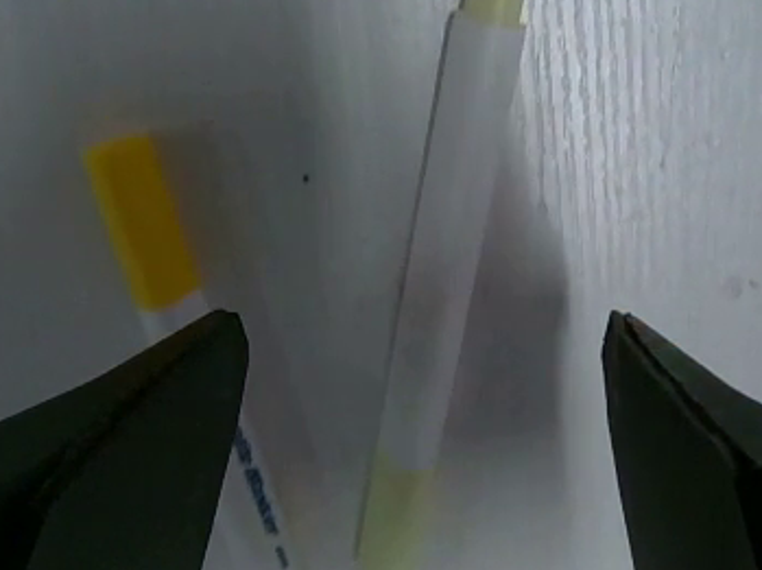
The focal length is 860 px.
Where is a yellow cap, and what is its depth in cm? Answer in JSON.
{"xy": [136, 204], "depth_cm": 15.3}
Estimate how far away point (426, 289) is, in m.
0.167
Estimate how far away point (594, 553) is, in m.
0.187
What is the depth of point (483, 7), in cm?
15.4
